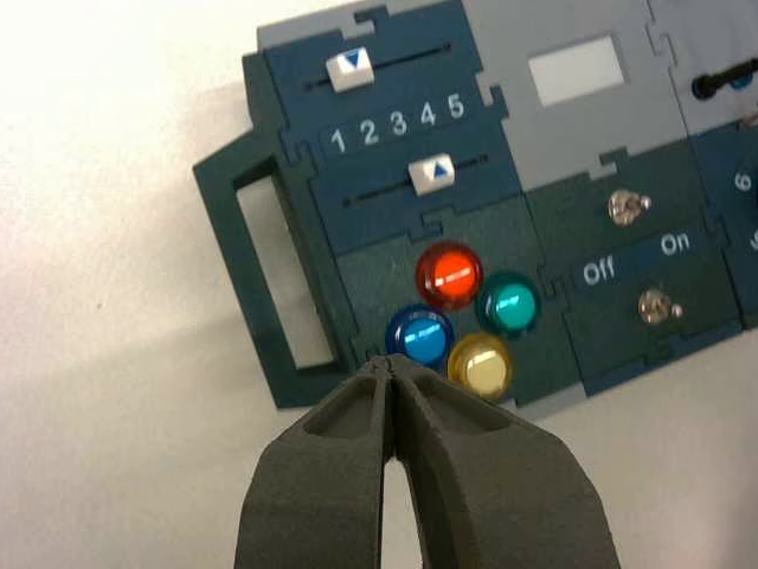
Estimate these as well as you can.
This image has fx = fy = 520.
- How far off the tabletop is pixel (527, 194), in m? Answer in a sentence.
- Measured up from the tabletop, pixel (527, 194) is at 0.08 m.
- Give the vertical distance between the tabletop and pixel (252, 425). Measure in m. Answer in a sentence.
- Measured up from the tabletop, pixel (252, 425) is at 0.00 m.
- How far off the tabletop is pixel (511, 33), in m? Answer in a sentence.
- Measured up from the tabletop, pixel (511, 33) is at 0.08 m.
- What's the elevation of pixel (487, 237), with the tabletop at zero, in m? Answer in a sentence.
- Relative to the tabletop, the height of pixel (487, 237) is 0.08 m.
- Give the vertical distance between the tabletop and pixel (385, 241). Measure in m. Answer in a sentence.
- Pixel (385, 241) is 0.08 m above the tabletop.
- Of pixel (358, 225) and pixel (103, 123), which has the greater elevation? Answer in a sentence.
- The one that's higher is pixel (358, 225).
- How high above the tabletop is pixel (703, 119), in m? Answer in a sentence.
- Pixel (703, 119) is 0.08 m above the tabletop.
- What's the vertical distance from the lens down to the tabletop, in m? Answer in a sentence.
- The camera is 0.32 m above the tabletop.
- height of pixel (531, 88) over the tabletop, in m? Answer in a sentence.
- Pixel (531, 88) is 0.08 m above the tabletop.
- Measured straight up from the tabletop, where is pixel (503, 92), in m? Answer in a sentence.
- Measured up from the tabletop, pixel (503, 92) is at 0.08 m.
